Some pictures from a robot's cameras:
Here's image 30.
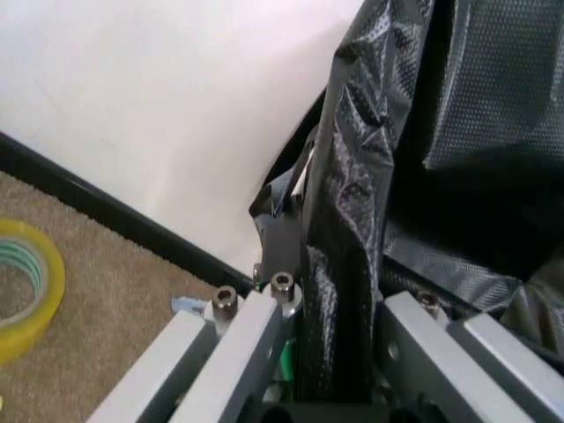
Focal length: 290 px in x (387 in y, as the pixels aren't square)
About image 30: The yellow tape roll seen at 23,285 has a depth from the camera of 35.5 centimetres.
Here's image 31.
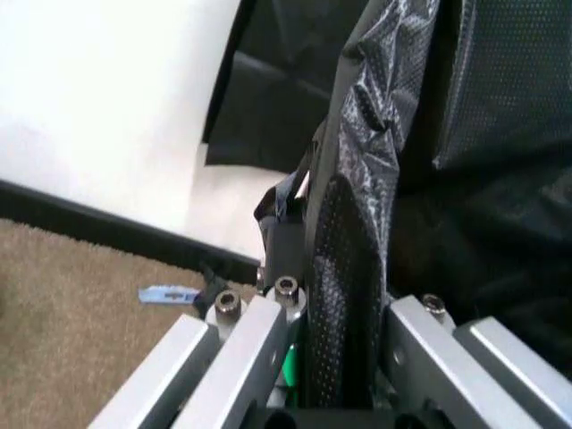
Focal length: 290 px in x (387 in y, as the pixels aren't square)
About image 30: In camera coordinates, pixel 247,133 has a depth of 38.8 centimetres.
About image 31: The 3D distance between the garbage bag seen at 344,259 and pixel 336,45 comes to 31.6 centimetres.
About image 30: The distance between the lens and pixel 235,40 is 32.1 centimetres.
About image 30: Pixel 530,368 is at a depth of 6.7 centimetres.
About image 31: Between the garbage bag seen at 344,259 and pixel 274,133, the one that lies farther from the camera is pixel 274,133.
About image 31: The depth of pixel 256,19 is 30.2 centimetres.
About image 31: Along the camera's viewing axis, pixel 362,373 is 8.8 centimetres out.
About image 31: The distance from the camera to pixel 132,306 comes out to 43.2 centimetres.
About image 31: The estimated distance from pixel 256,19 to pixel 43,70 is 24.5 centimetres.
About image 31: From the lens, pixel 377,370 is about 9.0 centimetres away.
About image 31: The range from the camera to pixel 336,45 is 35.1 centimetres.
